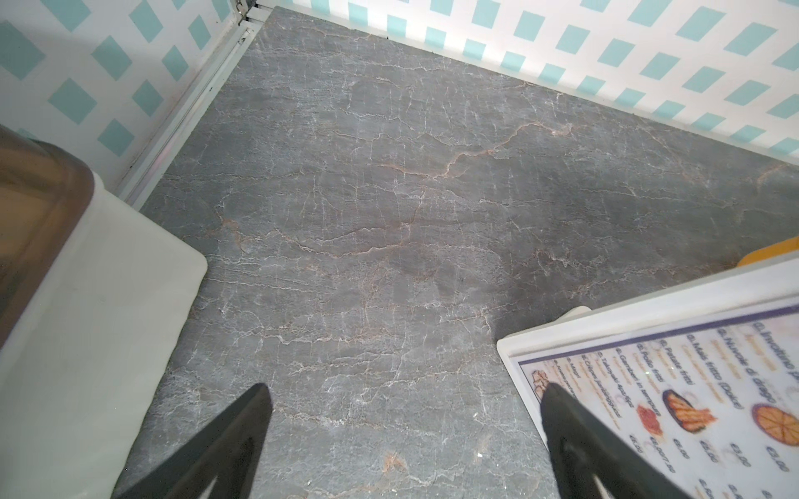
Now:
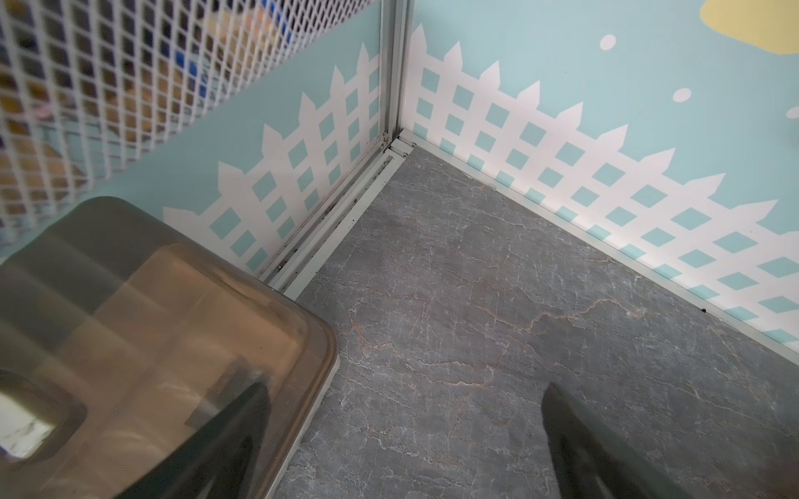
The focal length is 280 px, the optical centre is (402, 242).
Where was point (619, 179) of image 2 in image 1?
out of view
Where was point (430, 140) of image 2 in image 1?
[297, 3]
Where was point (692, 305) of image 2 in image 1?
[619, 110]
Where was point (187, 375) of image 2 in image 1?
out of view
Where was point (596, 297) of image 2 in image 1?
[517, 124]
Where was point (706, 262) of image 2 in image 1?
[626, 53]
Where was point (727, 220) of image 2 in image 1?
out of view
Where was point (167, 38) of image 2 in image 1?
out of view
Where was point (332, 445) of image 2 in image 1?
[218, 360]
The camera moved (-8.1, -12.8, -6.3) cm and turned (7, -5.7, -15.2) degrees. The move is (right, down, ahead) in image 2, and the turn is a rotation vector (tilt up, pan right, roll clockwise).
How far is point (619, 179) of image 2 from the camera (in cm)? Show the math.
Same point in image 1: out of view, so can't triangulate
Estimated depth ≈ 39.9 cm
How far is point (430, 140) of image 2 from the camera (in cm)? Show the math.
Same point in image 1: (297, 3)
Lens distortion: small, but non-square pixels can throw off triangulation
Estimated depth ≈ 53.1 cm
